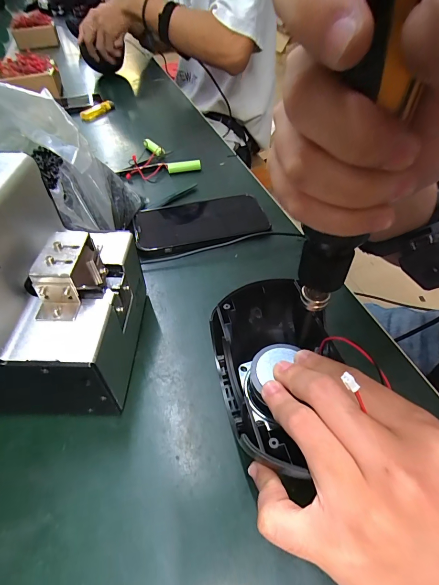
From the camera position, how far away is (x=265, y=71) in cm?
75.1

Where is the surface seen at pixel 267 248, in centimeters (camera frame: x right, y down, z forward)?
(5.5, -5.1, 36.2)

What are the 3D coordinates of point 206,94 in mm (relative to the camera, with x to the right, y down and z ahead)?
(-34, -511, 810)

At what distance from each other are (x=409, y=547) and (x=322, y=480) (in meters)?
0.036

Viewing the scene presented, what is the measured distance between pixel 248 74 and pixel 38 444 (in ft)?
2.726

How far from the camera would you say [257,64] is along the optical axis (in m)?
0.717

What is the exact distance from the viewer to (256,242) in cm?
36.6

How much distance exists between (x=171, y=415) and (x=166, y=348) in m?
0.060

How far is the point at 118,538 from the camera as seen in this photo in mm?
187

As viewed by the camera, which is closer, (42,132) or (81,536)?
(81,536)

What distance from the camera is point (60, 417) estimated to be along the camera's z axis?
23.2 cm

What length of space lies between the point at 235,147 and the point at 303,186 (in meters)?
0.881

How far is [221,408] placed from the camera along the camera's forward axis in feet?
0.786

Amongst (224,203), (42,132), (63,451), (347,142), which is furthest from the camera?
(224,203)

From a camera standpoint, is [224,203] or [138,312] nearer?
[138,312]

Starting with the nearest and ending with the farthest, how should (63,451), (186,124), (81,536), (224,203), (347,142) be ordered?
1. (347,142)
2. (81,536)
3. (63,451)
4. (224,203)
5. (186,124)

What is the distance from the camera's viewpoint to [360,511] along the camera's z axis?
125 millimetres

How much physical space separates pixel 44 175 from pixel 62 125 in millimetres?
85

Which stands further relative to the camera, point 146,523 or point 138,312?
point 138,312

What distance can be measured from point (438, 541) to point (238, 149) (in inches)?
37.89

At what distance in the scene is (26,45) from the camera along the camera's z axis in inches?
48.40

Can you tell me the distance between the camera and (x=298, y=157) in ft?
0.401

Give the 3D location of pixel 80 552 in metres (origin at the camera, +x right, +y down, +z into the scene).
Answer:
(-0.081, 0.152, 0.183)
